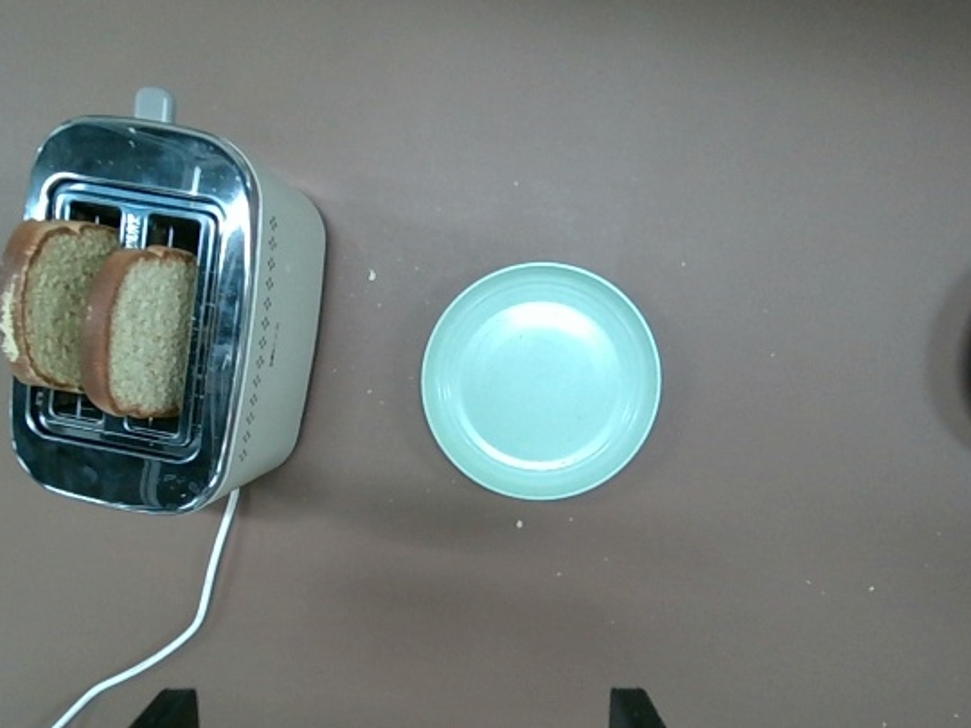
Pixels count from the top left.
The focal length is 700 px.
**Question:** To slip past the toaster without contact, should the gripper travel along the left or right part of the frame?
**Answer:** right

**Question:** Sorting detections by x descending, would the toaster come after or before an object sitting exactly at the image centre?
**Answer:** after

